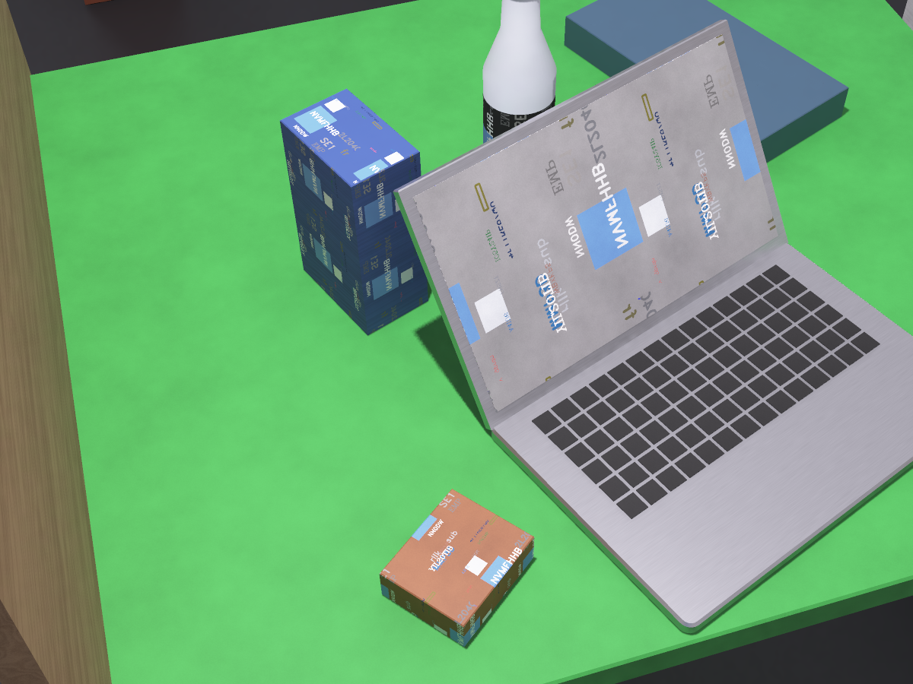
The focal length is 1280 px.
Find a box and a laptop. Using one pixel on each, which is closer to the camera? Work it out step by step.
Box: at (457, 566), depth ≈ 86.9 cm
Laptop: at (663, 330), depth ≈ 102.5 cm
Compare the depths: 86.9 < 102.5
Closer: box
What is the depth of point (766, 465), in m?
0.94
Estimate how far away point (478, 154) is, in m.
0.92
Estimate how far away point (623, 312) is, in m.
1.01
